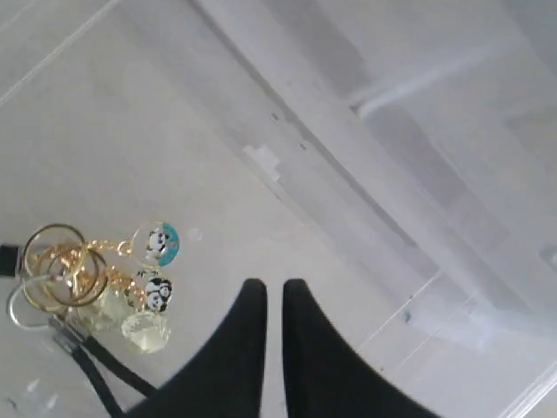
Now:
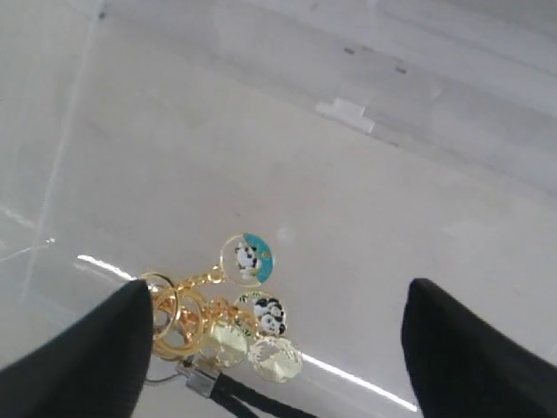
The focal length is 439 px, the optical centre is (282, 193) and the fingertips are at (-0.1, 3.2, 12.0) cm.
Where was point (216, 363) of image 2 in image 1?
[88, 324]
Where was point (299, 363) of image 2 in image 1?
[165, 340]
